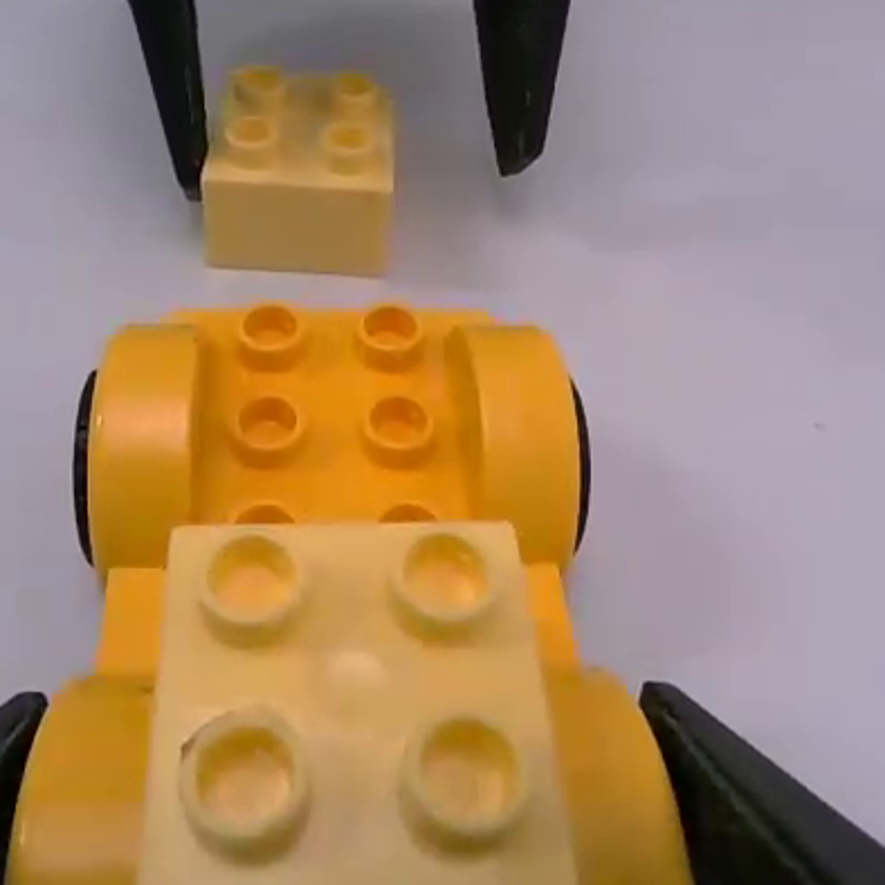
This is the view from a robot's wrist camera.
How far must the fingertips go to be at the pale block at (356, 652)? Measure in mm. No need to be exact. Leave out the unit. 27
